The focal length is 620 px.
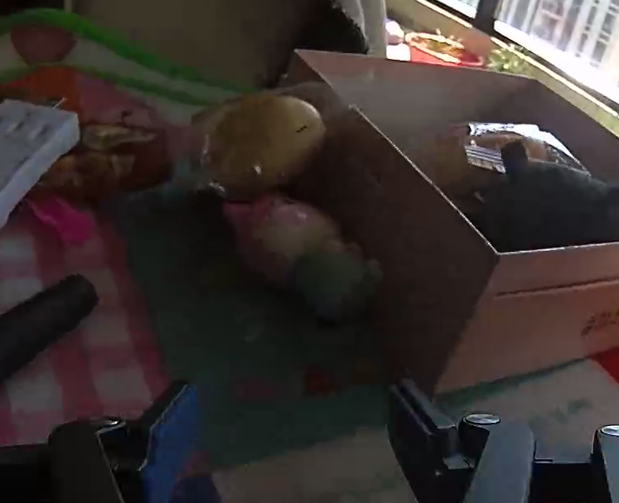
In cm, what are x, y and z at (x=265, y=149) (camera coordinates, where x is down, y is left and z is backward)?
(-4.3, 1.8, -25.7)

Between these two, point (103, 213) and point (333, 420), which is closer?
point (333, 420)

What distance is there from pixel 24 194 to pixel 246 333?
124 millimetres

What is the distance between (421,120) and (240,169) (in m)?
0.187

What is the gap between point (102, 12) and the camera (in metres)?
0.400

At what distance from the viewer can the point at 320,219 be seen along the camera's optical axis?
0.840 feet

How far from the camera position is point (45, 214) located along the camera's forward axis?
0.882ft

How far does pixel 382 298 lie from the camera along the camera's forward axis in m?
0.267

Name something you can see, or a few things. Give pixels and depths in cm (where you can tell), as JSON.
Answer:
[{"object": "black cylinder", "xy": [8, 346], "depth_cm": 19.2}, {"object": "wrapped bun", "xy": [497, 139]}, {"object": "black plush toy", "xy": [555, 201], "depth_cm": 27.3}, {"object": "open pink cardboard box", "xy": [580, 292], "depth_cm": 23.6}]

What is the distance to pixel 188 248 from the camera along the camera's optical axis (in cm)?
28.2

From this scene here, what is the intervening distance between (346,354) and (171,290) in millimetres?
78

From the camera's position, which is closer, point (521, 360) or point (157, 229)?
point (521, 360)

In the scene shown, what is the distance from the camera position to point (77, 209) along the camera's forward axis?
287 millimetres

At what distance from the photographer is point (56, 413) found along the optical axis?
0.631 feet

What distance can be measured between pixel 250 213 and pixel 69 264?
0.082 meters

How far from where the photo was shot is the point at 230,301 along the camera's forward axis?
0.259 meters

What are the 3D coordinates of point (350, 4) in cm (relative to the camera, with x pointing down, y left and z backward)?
(-17.7, -3.1, -42.2)

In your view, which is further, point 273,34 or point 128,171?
point 273,34
